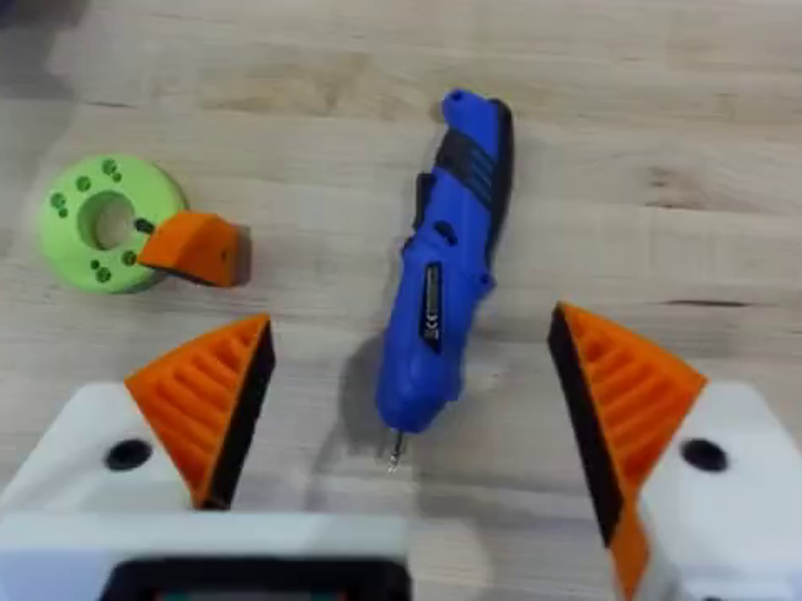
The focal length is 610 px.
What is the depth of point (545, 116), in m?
0.396
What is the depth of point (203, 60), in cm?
41.2
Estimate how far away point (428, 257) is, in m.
0.347
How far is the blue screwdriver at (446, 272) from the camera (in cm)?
35.6
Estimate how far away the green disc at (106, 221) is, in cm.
38.2
